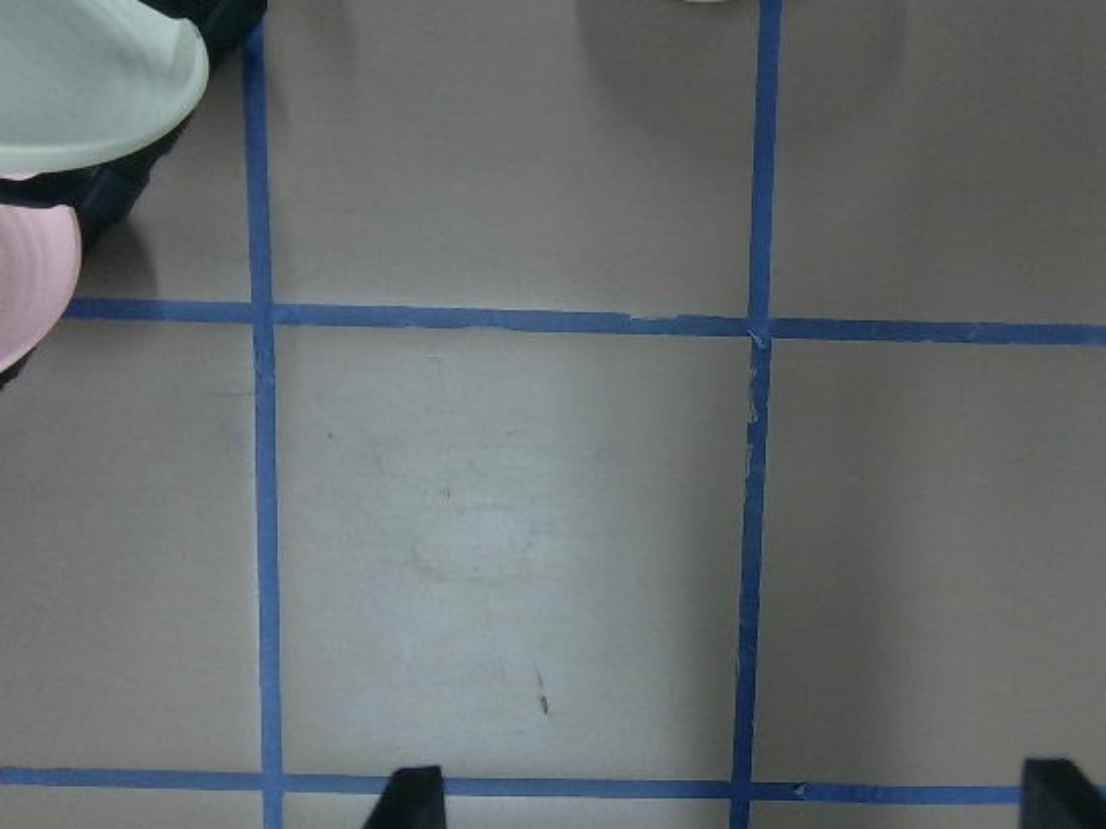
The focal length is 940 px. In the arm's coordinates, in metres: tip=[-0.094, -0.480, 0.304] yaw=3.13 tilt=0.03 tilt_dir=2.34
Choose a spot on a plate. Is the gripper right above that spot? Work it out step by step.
Plate: pixel (102, 71)
Spot straight below the gripper: (667, 483)
Error right in the image ~ -0.230 m
Error up in the image ~ 0.182 m
Image right, in the arm's axes = (cos(yaw), sin(yaw)) = (cos(3.13), sin(3.13)) = (-1.000, 0.012)
Image up, in the arm's axes = (-sin(yaw), cos(yaw)) = (-0.012, -1.000)
Move = error right * image right + error up * image up = -0.230 * (-1.000, 0.012) + 0.182 * (-0.012, -1.000) = (0.228, -0.185) m
New position = tip + move = (-0.094, -0.480) + (0.228, -0.185) = (0.134, -0.665) m
Distance to move = sqrt(0.228**2 + (-0.185)**2) = 0.294 m
Lined up (within 0.02 m)? 0.294 >= 0.02, so no
